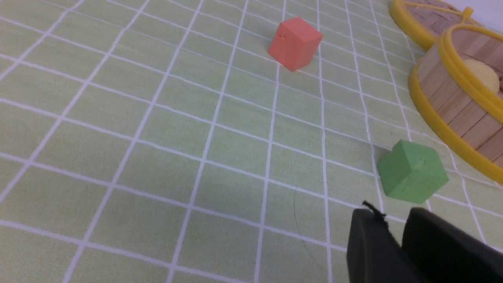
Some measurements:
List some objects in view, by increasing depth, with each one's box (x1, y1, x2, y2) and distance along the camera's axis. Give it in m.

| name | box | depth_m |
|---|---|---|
| green cube | [377, 140, 448, 204] | 0.267 |
| red cube | [268, 17, 323, 72] | 0.341 |
| beige round object | [464, 59, 500, 94] | 0.365 |

